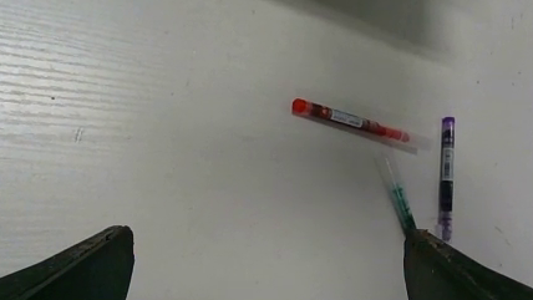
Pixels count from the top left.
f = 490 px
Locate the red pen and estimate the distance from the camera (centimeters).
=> 349,123, 35.4 cm
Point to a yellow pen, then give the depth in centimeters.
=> I can't see the yellow pen here.
